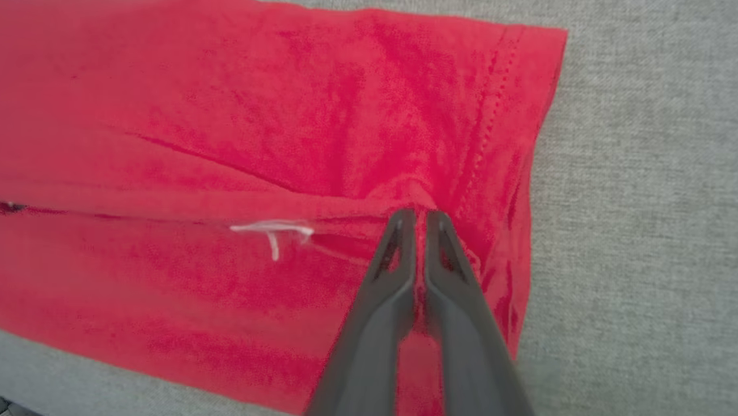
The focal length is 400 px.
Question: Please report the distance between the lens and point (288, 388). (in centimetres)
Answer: 14.3

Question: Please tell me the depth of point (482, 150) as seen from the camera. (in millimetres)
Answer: 113

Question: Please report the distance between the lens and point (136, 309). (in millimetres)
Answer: 163

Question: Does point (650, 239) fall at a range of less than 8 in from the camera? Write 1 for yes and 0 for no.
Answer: 1

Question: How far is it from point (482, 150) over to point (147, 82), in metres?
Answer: 0.131

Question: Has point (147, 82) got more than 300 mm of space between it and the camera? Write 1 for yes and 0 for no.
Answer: 0

